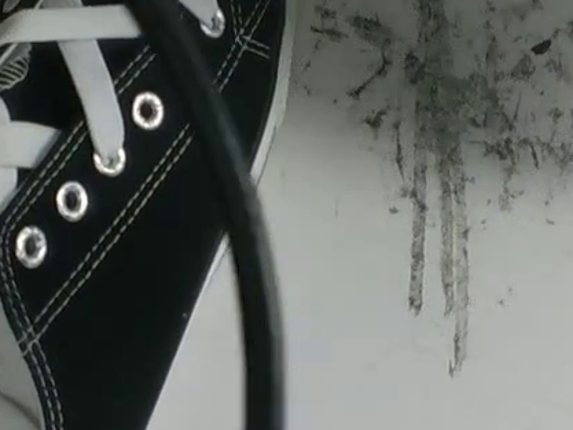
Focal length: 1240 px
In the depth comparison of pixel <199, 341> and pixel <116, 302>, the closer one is pixel <116, 302>.
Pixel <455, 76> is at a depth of 40.9 centimeters.
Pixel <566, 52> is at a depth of 41.7 centimeters.
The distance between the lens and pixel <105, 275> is 31.8 centimeters.
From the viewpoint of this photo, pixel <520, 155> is 40.3 centimeters away.
